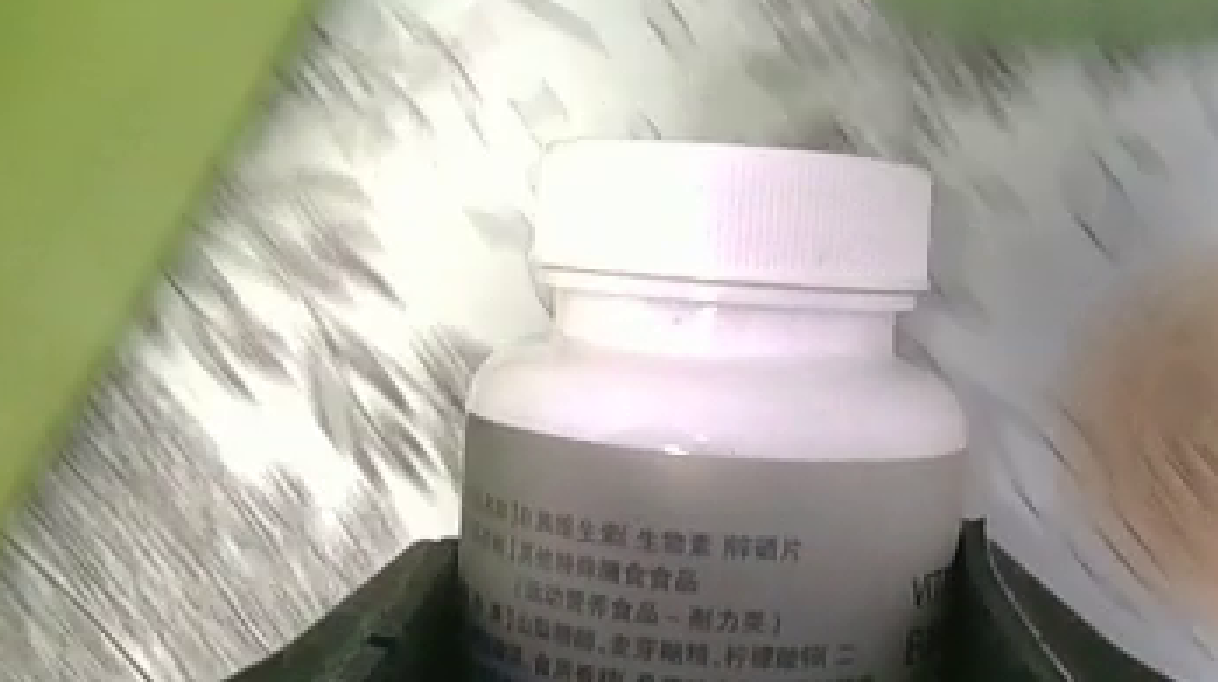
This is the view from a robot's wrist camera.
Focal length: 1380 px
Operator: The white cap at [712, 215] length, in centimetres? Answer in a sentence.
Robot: The true length of the white cap at [712, 215], not its pixel size, is 3.6 centimetres.
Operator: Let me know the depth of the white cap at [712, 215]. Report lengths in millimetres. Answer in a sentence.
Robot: Along the camera's viewing axis, the white cap at [712, 215] is 118 millimetres out.
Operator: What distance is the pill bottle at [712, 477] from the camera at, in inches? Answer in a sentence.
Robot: The camera is separated from the pill bottle at [712, 477] by 4.6 inches.
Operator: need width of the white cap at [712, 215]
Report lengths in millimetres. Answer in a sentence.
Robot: The real width of the white cap at [712, 215] is roughly 12 millimetres.
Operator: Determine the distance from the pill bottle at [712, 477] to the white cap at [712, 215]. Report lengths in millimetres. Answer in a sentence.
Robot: As the crow flies, the pill bottle at [712, 477] to the white cap at [712, 215] is 22 millimetres.
